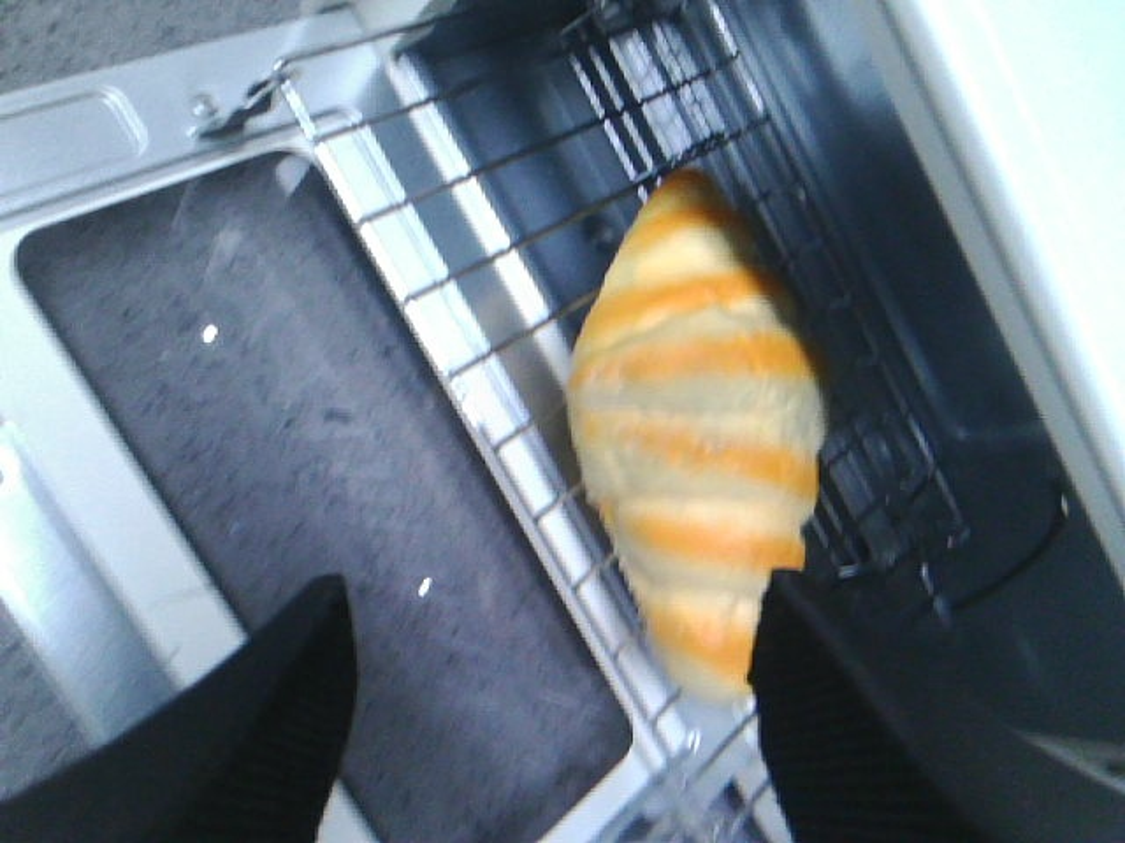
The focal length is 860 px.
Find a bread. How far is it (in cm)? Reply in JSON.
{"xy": [693, 396], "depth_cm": 22.3}
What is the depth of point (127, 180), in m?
0.250
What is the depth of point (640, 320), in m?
0.222
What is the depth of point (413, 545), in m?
0.290
